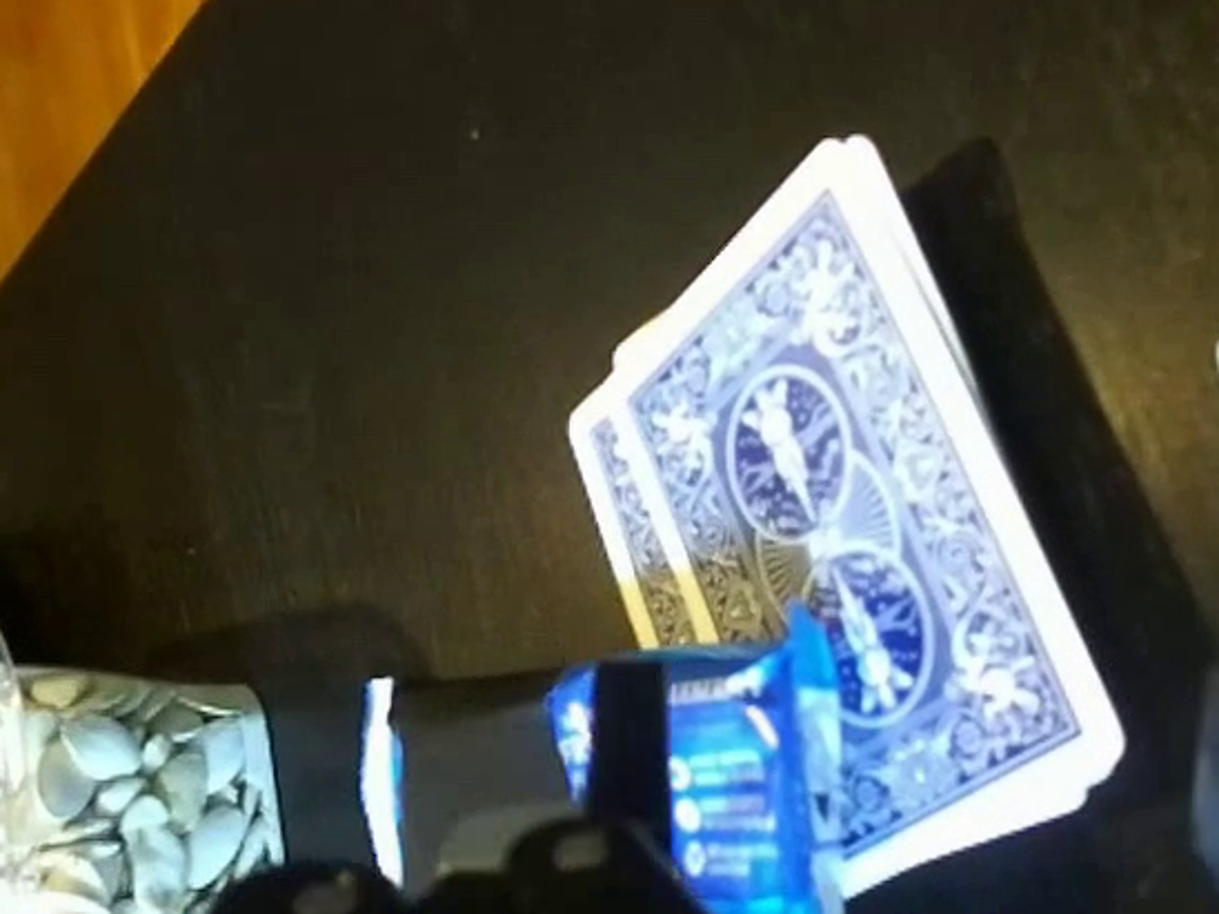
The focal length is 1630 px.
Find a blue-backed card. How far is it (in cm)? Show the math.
Pixel: (808, 434)
Edge pixels: (729, 248), (980, 842)
Span in pixels = sqrt((980 - 729)^2 + (842 - 248)^2) = 645 px
Physical span ≈ 9.3 cm
Distance from the camera = focal length * physical span / span in pixels = 1630 * 9.3 / 645 = 23.5 cm
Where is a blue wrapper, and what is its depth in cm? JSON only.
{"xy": [750, 690], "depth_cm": 22.6}
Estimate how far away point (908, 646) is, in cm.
22.5
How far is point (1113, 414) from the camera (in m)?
0.206
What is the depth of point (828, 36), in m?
0.239
